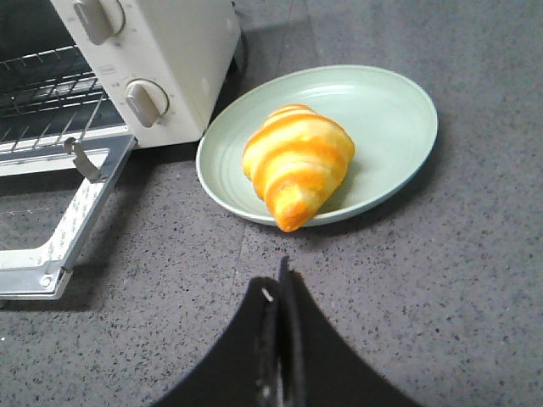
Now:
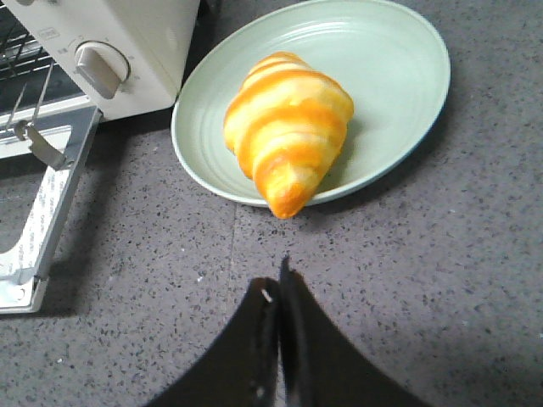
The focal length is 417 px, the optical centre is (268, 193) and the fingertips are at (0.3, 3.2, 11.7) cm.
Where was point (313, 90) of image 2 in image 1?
[322, 130]
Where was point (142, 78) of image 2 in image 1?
[178, 114]
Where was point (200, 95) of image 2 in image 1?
[224, 133]
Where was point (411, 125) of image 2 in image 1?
[403, 168]
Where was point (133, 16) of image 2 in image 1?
[178, 63]
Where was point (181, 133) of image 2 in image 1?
[205, 161]
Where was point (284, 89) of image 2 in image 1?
[298, 127]
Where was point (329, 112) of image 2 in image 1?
[333, 149]
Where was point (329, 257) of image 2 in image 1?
[324, 272]
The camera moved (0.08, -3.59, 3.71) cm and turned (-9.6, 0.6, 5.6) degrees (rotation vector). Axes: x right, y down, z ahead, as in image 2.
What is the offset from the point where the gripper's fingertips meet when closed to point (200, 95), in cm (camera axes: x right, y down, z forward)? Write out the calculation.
In image 1: (224, 133)
Lens distortion: small
With the camera's turn undone = (224, 133) rotated by (9.6, -0.6, -5.6) degrees = (208, 64)
Disparity in y = 64 - 95 = -31 px
Pixels from centre = 64 - 193 = -129 px
Depth = (focal length * move down - pixels from centre * move ahead) / disparity = (417 * (-3.59) - (-129) * 3.71) / (-31) = (-1497.03 - (-478.59)) / (-31) = -1018.44 / (-31) = 32.9 cm
Right of the camera = (x - centre x) * depth / focal length = (200 - 268) * 32.9 / 417 = -5.4 cm
Down from the camera = (y - centre y) * depth / focal length = (95 - 193) * 32.9 / 417 = -7.7 cm
Offset = (right, down, depth) - fingertips = (-5.4, -7.7, 32.9) - (0.3, 3.2, 11.7) = (-5.7, -10.9, 21.2) cm
Between the fingers? no
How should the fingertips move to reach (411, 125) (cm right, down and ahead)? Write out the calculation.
In image 1: (403, 168)
Lens distortion: small
With the camera's turn undone = (403, 168) rotated by (9.6, -0.6, -5.6) degrees = (395, 83)
Disparity in y = 83 - 125 = -42 px
Pixels from centre = 83 - 193 = -110 px
Depth = (focal length * move down - pixels from centre * move ahead) / disparity = (417 * (-3.59) - (-110) * 3.71) / (-42) = (-1497.03 - (-408.1)) / (-42) = -1088.93 / (-42) = 25.9 cm
Right of the camera = (x - centre x) * depth / focal length = (411 - 268) * 25.9 / 417 = 8.9 cm
Down from the camera = (y - centre y) * depth / focal length = (125 - 193) * 25.9 / 417 = -4.2 cm
Offset = (right, down, depth) - fingertips = (8.9, -4.2, 25.9) - (0.3, 3.2, 11.7) = (8.6, -7.4, 14.2) cm
Between the fingers? no
